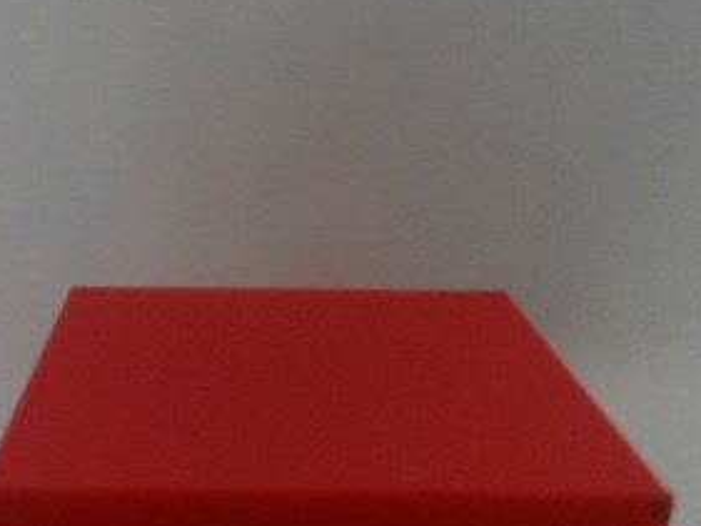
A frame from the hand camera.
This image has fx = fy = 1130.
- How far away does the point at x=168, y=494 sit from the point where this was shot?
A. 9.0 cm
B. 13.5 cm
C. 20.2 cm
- A. 9.0 cm
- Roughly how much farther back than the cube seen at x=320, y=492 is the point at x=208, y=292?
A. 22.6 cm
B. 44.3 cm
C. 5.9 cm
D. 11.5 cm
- C. 5.9 cm
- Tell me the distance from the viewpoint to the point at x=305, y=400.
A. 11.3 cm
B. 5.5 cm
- A. 11.3 cm
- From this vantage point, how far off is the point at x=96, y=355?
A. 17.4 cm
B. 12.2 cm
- B. 12.2 cm
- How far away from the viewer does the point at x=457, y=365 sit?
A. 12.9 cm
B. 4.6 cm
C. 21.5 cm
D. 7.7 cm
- A. 12.9 cm
